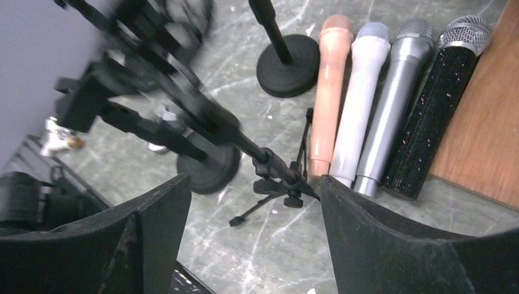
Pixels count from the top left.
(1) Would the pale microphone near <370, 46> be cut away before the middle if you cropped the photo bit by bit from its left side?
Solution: No.
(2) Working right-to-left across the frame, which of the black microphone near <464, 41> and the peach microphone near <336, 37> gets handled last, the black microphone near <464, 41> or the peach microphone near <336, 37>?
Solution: The peach microphone.
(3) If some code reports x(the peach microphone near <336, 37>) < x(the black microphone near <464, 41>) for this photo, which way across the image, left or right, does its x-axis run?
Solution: Right.
